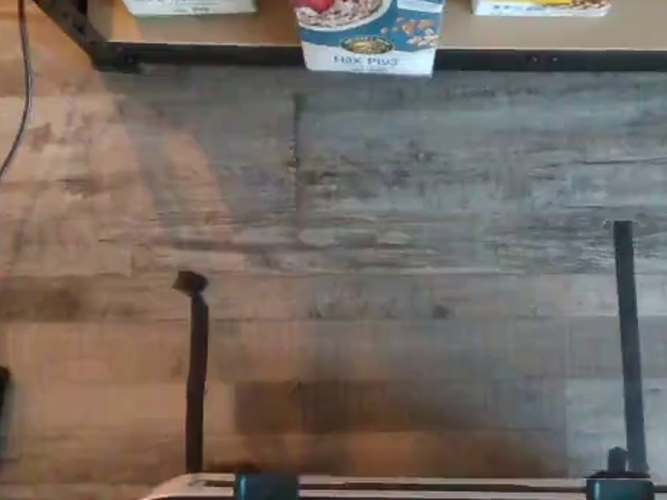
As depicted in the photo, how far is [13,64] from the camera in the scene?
39.25 inches

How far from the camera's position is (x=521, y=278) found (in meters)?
0.93

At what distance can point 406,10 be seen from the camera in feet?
2.41

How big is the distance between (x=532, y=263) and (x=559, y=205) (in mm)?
70

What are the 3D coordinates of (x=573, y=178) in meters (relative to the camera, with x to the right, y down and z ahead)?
(0.261, -0.077, 0.939)

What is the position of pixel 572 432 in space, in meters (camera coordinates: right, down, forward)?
(0.251, 0.192, 0.903)

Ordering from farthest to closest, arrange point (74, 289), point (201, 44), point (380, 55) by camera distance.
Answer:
1. point (74, 289)
2. point (201, 44)
3. point (380, 55)

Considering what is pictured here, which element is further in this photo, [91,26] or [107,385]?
[107,385]

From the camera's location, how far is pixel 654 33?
2.872 feet

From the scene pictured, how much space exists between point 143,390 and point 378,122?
38.7 centimetres

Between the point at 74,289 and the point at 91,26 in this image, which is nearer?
the point at 91,26

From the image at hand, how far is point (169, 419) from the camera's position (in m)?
0.94

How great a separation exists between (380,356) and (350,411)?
6.7 cm

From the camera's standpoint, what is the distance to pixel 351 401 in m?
0.93

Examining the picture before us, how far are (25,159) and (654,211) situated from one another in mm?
690

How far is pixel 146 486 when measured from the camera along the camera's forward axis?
92.5cm

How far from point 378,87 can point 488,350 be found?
0.31 m

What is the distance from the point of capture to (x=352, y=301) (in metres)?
0.94

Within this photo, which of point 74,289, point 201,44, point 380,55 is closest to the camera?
point 380,55

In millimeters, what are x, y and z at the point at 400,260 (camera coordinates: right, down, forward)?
(73, 12, 939)

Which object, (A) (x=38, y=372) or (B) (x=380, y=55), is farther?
(A) (x=38, y=372)

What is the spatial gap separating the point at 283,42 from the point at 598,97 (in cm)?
34.7

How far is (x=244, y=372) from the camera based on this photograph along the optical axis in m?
0.94
